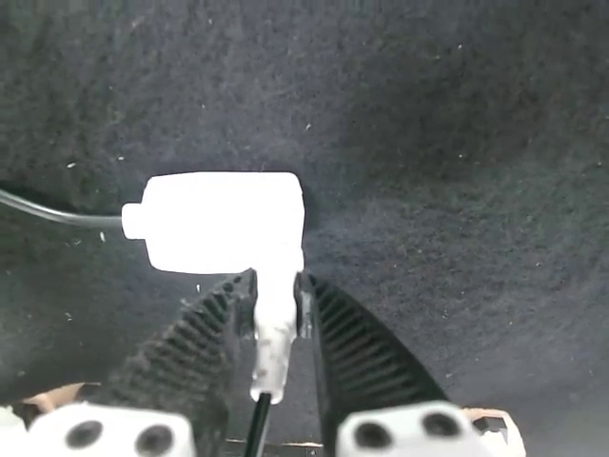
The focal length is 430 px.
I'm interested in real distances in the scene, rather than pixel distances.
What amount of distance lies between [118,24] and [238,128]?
4.0 cm

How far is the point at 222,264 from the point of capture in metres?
0.141

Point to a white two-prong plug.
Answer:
(274, 327)

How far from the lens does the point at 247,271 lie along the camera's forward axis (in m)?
0.131

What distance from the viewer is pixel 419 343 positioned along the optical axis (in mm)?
201

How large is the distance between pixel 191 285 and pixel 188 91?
0.262 feet

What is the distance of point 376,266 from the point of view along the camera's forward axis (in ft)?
0.554

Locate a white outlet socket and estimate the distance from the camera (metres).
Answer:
(224,221), 0.132 metres

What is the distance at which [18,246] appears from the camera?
6.12 inches

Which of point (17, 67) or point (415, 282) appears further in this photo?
point (415, 282)

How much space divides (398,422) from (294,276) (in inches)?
2.46

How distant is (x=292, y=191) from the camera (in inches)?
5.21

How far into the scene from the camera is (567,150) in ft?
0.458

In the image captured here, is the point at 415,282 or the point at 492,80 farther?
the point at 415,282

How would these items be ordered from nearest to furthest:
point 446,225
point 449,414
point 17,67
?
point 449,414, point 17,67, point 446,225

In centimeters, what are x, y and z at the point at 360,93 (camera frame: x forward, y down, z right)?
(12.4, -3.7, 1.8)

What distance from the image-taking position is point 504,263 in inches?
6.73

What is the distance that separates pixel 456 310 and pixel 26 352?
193 mm

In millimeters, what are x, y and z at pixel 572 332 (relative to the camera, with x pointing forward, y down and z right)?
(202, 52, 127)
